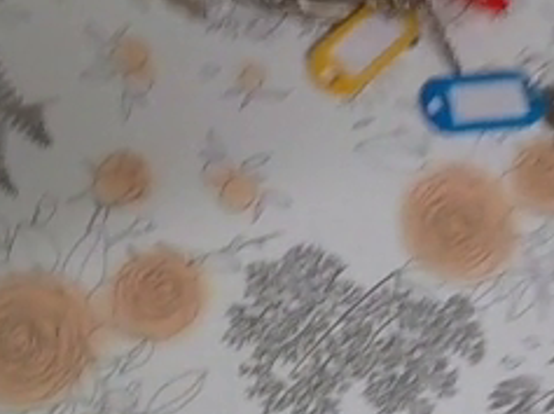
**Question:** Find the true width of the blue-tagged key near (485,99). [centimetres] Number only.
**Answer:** 2

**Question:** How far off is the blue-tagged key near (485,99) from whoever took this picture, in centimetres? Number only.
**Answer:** 34

